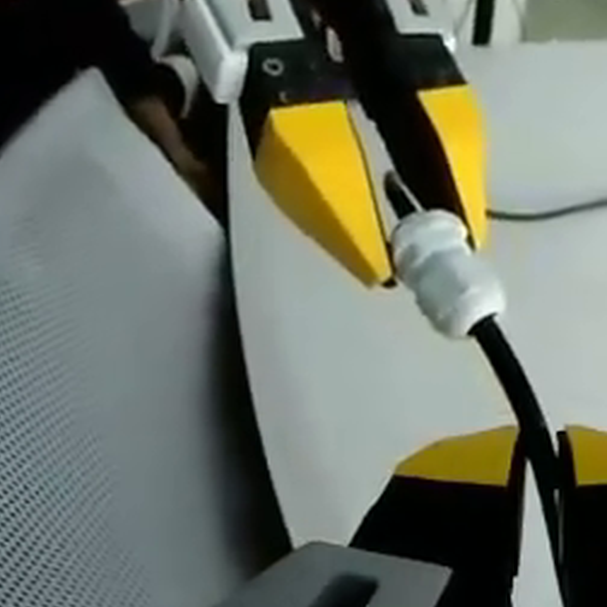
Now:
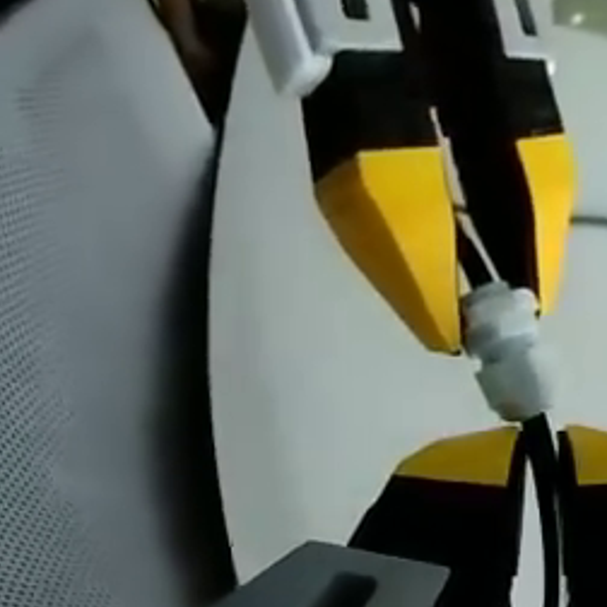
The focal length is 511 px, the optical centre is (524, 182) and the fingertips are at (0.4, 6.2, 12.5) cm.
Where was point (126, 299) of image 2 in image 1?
[170, 386]
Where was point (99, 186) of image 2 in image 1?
[123, 291]
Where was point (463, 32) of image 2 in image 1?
[361, 23]
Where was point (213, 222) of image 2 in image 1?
[236, 303]
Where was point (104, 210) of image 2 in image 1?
[132, 311]
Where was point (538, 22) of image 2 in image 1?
[429, 6]
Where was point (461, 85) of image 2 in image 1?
[364, 62]
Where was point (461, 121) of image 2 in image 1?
[369, 89]
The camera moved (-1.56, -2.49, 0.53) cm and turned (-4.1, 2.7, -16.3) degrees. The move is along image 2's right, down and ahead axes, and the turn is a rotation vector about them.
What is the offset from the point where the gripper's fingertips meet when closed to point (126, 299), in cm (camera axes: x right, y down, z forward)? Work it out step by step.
In image 1: (170, 386)
Lens distortion: too large to triangulate
Estimated depth ≈ 20.9 cm
Right of the camera ≈ -21.6 cm
Down from the camera ≈ 6.3 cm
From the fingertips = (right, down, depth) − fingertips = (-21.6, 6.3, 20.9) − (0.4, 6.2, 12.5) = (-22.0, 0.1, 8.4) cm
Between the fingers? no
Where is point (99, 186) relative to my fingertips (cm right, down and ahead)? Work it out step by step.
In image 1: (123, 291)
Lens distortion: too large to triangulate
Estimated depth ≈ 20.5 cm
Right of the camera ≈ -23.0 cm
Down from the camera ≈ 0.2 cm
From the fingertips = (right, down, depth) − fingertips = (-23.0, 0.2, 20.5) − (0.4, 6.2, 12.5) = (-23.4, -6.0, 8.0) cm
Between the fingers? no
